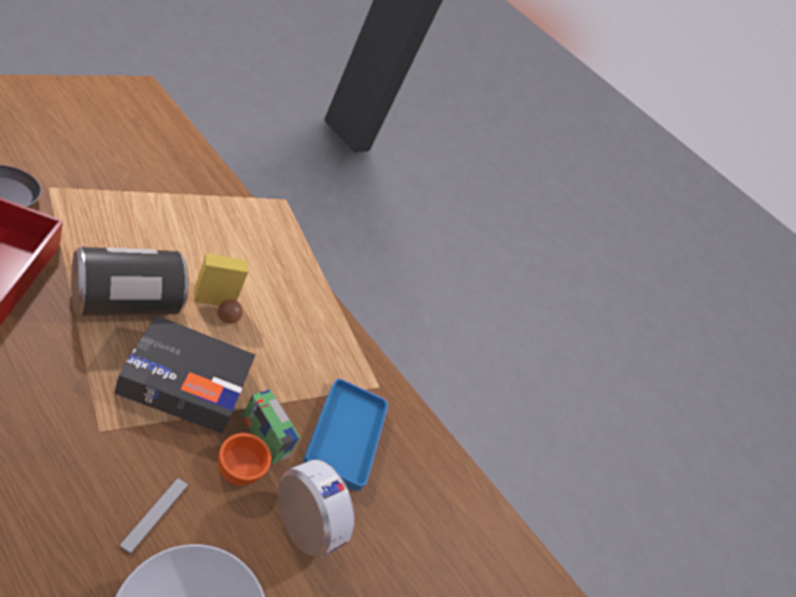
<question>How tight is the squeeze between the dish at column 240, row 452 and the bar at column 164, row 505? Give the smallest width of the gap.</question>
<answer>roughly 3.3 cm</answer>
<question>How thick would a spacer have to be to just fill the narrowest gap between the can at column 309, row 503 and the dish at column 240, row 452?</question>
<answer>roughly 2.0 cm</answer>
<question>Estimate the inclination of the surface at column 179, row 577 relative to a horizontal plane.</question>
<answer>roughly 37 degrees</answer>
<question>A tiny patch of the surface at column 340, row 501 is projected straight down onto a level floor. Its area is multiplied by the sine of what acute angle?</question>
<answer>roughly 69 degrees</answer>
